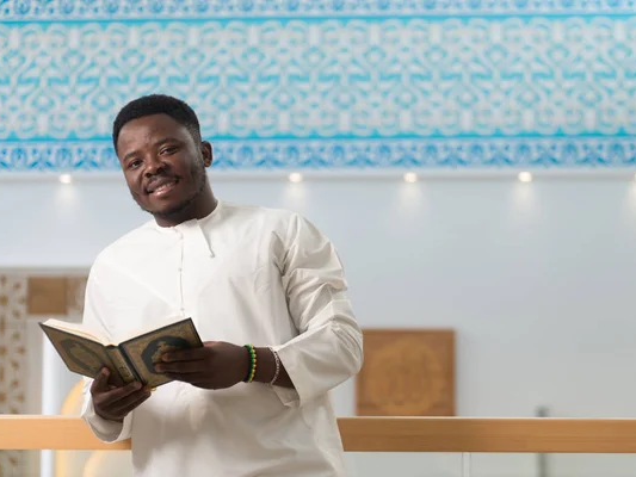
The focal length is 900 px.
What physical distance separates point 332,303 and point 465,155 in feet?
12.3

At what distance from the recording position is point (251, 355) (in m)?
1.55

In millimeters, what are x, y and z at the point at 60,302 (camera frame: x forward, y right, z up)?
(5267, -1502, -372)

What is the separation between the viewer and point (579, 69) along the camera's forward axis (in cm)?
527

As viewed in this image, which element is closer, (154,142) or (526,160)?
(154,142)

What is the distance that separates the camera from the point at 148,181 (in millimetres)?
1697

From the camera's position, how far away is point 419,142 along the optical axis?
5.30 meters

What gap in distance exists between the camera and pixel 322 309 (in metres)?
1.66

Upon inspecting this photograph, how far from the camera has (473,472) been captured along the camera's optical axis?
2.02 m

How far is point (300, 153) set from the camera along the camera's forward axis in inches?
210

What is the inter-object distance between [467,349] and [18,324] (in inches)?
102

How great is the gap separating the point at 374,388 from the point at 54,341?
3.68 m

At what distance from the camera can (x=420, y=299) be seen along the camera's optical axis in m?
5.16

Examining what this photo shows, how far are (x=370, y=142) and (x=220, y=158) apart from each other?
2.92 ft

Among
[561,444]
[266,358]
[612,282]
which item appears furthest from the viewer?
[612,282]

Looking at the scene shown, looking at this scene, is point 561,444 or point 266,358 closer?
point 266,358

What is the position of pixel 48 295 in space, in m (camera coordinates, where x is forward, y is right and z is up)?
(5.28, -1.57, -0.33)

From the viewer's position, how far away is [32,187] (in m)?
5.39

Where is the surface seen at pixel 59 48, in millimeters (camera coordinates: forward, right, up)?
(5455, -1562, 1148)

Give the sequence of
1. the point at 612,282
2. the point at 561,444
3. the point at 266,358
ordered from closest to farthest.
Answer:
1. the point at 266,358
2. the point at 561,444
3. the point at 612,282

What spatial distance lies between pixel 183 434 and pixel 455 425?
0.66m

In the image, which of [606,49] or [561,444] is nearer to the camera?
[561,444]

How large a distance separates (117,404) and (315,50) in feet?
13.2
